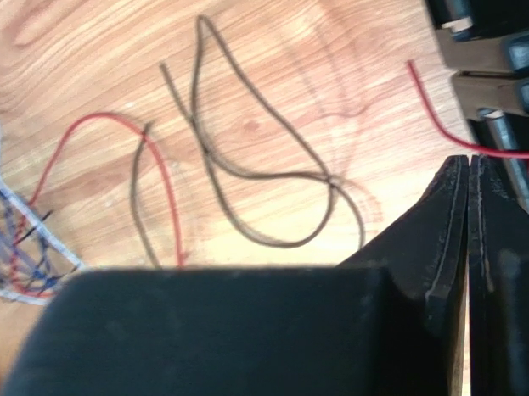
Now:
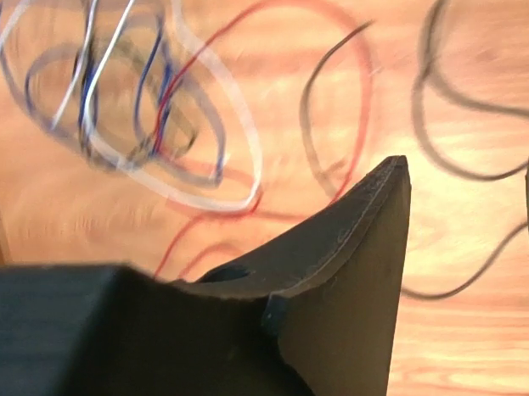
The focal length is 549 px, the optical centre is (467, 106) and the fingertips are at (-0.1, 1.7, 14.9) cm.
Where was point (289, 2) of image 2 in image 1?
[90, 119]
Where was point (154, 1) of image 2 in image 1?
out of view
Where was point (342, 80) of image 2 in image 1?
[154, 178]
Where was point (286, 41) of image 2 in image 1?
[104, 154]
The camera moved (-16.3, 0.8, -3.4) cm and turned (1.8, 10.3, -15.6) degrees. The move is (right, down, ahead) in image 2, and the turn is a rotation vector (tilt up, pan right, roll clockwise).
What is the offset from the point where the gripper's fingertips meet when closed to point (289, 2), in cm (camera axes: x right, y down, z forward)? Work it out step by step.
Same point in image 1: (90, 119)
Lens distortion: small
Corrected for the turn = (90, 119) rotated by (-1.8, -10.3, 15.6) degrees = (-65, 7)
Shift in x = -65 - 289 = -354 px
Pixels from centre = -65 - 467 = -532 px
Depth = (focal length * move right - pixels from centre * move ahead) / shift = (549 * (-16.3) - (-532) * (-3.4)) / (-354) = (-8948.7 - 1808.8) / (-354) = -10757.5 / (-354) = 30.4 cm
Right of the camera = (x - centre x) * depth / focal length = (289 - 467) * 30.4 / 549 = -9.9 cm
Down from the camera = (y - centre y) * depth / focal length = (2 - 106) * 30.4 / 549 = -5.8 cm
From the fingertips = (right, down, depth) - fingertips = (-9.9, -5.8, 30.4) - (-0.1, 1.7, 14.9) = (-9.8, -7.5, 15.5) cm
Is that point where the fingertips would close? no
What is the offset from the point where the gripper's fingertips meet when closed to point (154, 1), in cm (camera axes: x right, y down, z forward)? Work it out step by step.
Same point in image 1: out of view, so can't triangulate
Estimated depth ≈ 32.0 cm
Right of the camera ≈ -18.4 cm
Down from the camera ≈ -6.2 cm
From the fingertips = (right, down, depth) - fingertips = (-18.4, -6.2, 32.0) - (-0.1, 1.7, 14.9) = (-18.3, -7.9, 17.1) cm
Is that point where the fingertips would close? no
